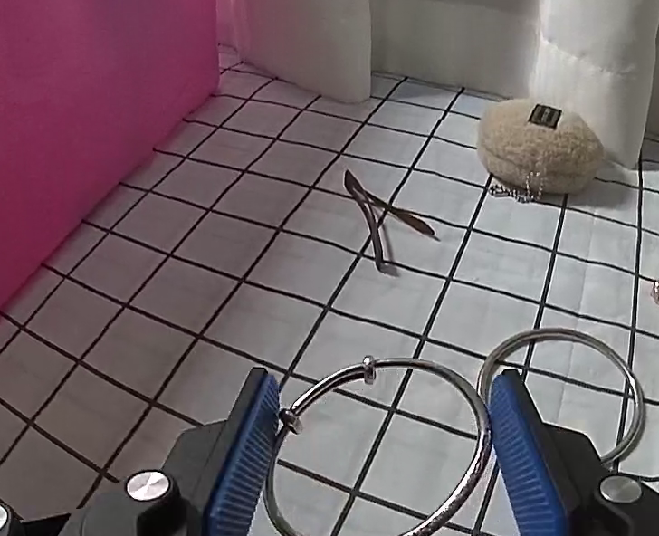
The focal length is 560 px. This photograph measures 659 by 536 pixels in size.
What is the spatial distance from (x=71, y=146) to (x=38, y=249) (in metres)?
0.058

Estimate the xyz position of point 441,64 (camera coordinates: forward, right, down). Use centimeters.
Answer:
(39.8, 8.3, -15.5)

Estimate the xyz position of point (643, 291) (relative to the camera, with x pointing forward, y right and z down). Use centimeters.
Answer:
(24.8, 15.7, 1.3)

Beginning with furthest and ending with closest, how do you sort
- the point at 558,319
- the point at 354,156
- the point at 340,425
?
the point at 354,156
the point at 558,319
the point at 340,425

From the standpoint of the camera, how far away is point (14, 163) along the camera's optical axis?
9.32 inches

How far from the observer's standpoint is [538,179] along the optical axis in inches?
11.38

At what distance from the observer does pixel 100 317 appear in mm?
259

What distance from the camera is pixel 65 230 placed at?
294mm

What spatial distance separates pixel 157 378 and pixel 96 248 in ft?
0.330

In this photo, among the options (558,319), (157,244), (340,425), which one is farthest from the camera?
(157,244)

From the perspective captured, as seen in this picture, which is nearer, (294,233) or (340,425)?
(340,425)

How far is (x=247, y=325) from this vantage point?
0.252 meters

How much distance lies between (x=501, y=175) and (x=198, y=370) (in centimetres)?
19.6

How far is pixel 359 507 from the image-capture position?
0.622 feet

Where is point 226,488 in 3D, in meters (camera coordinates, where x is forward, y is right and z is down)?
(0.081, -0.016, 0.034)

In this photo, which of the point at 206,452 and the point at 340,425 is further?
the point at 340,425

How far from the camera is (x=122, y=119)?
30.8 centimetres

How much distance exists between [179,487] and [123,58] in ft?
0.893

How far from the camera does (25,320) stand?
258mm

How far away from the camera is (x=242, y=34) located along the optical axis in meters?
0.415

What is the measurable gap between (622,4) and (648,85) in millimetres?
58

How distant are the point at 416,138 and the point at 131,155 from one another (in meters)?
0.183

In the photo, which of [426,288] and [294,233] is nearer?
[426,288]
